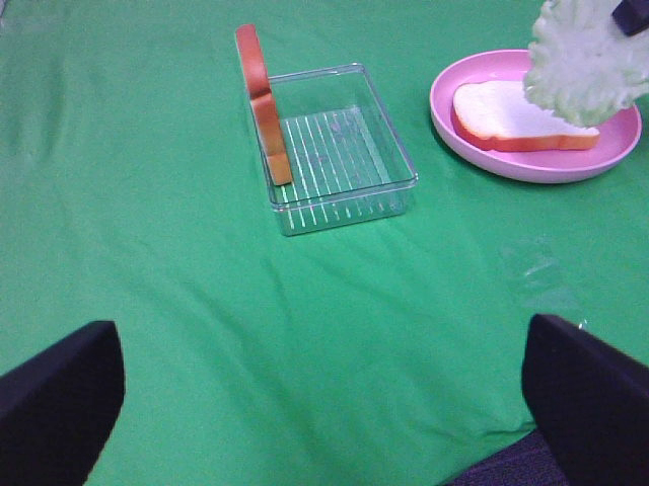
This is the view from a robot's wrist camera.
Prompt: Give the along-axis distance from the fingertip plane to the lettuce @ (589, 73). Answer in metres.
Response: About 0.317 m, forward only.

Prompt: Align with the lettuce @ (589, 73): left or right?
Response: My answer: right.

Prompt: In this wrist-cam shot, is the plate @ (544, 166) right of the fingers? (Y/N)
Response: Y

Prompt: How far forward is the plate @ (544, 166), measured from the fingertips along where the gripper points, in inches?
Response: 15.0 in more.

